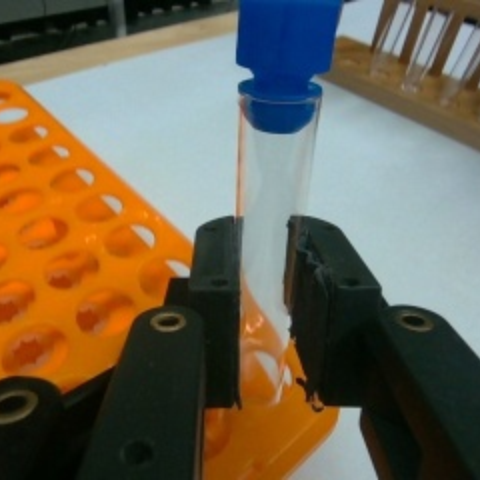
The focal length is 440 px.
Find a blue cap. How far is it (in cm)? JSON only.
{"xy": [287, 27], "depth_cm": 5.8}
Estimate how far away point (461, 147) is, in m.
0.308
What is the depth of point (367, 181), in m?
0.273
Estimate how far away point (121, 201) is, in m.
0.174
